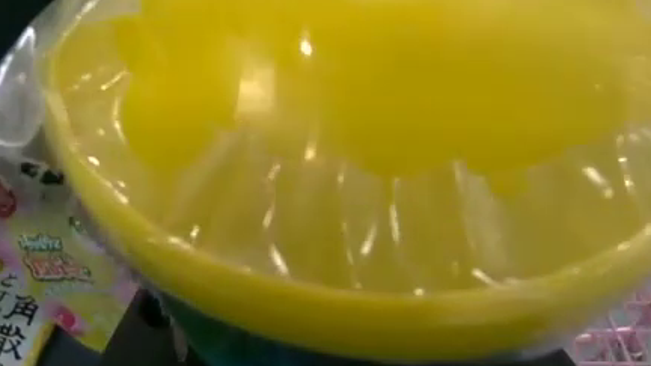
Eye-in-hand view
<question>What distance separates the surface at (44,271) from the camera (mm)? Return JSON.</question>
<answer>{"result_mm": 411}</answer>
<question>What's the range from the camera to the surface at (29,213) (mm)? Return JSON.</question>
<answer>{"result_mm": 390}</answer>
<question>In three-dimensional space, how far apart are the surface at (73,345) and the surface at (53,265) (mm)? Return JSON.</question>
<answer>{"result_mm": 138}</answer>
